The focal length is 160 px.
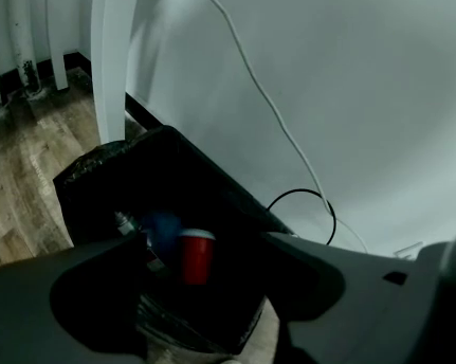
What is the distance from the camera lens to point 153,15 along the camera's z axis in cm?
24.4

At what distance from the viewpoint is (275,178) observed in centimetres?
41.8

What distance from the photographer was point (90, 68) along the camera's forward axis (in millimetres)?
482

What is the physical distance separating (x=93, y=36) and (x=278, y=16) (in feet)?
1.026

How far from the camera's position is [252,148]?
39.2cm

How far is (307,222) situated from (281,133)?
0.941 ft

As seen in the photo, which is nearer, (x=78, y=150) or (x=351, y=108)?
(x=351, y=108)

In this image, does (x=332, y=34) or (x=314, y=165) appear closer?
(x=332, y=34)

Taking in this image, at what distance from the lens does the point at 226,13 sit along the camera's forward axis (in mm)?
156

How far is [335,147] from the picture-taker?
29.9cm

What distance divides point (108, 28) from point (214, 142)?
0.353 meters

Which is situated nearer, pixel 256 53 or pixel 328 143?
pixel 256 53

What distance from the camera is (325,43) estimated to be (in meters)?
0.187

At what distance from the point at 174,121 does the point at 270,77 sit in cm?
31.5

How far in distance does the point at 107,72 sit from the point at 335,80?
401 millimetres

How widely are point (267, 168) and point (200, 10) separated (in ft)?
1.311

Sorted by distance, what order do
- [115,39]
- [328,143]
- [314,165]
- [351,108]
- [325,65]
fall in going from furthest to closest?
[314,165]
[328,143]
[351,108]
[325,65]
[115,39]

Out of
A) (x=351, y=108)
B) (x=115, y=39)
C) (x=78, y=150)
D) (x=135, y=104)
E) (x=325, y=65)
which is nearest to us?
(x=115, y=39)

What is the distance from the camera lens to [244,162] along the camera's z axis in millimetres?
432

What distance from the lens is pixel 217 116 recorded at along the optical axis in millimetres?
376

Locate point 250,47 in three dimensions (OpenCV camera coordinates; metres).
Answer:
(0.052, -0.252, 0.239)

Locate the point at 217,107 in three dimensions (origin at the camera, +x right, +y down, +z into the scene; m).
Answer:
(-0.023, -0.181, 0.360)

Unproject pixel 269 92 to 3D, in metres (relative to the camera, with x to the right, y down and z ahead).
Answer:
(0.087, -0.177, 0.287)
